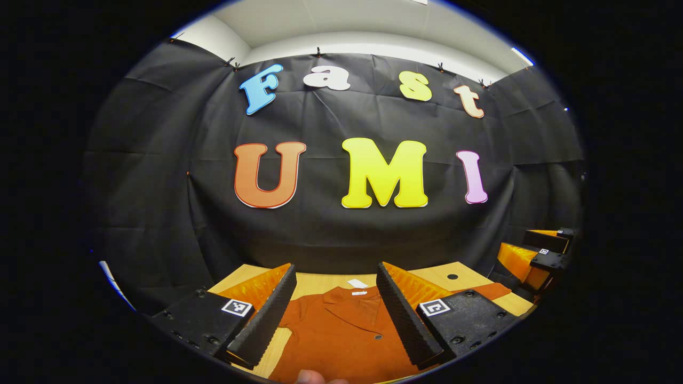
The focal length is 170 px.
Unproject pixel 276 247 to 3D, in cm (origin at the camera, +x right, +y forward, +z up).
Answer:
(-26.1, 63.9, -24.2)

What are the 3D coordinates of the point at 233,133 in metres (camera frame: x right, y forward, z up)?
(-0.493, 0.633, 0.329)

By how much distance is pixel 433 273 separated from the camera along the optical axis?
0.613 meters

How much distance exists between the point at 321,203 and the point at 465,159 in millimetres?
697

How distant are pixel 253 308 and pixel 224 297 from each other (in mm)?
19

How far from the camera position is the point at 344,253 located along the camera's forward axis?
638mm

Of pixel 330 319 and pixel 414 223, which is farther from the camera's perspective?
pixel 414 223

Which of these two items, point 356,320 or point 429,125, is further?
point 429,125

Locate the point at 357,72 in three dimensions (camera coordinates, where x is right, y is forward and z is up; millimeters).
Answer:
(91, 645, 706)

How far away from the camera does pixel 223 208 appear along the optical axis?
609mm

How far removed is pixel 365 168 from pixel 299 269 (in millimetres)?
549

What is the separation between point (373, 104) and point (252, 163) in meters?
0.594

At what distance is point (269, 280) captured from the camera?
10.5 centimetres

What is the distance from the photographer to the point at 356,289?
547mm

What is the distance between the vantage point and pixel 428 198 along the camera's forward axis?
0.630 metres

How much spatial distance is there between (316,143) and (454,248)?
82.2 centimetres

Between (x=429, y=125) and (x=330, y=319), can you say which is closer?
(x=330, y=319)

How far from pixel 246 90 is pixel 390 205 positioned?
95.0 centimetres

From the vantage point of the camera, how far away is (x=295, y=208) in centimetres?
62.9

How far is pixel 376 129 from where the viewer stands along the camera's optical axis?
638 millimetres

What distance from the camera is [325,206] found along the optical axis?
2.065 ft
